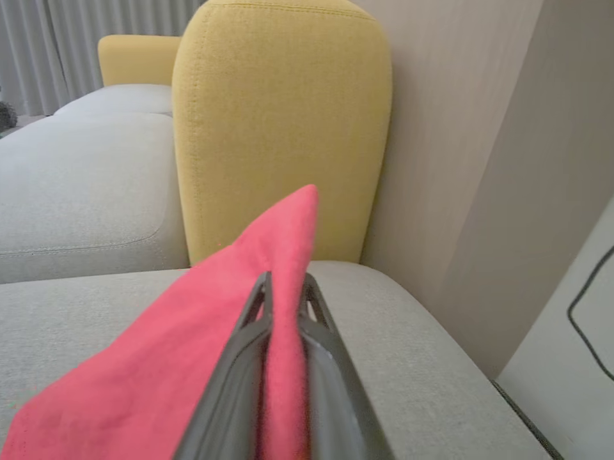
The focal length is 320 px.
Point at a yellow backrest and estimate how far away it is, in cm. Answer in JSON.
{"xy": [283, 84], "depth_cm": 39.1}
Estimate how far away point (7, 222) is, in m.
0.496
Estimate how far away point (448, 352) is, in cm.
31.1
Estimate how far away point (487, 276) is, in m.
0.426
